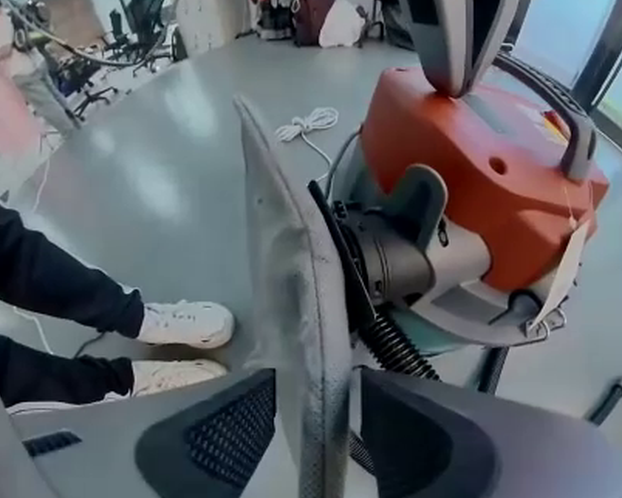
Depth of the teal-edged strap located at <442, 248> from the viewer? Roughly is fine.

This photo doesn't show any teal-edged strap.

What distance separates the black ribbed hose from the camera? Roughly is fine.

19 cm, roughly.

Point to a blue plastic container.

I can't tell, because I don't see any blue plastic container.

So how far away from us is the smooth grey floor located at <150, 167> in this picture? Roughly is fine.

I'd say 79 cm.

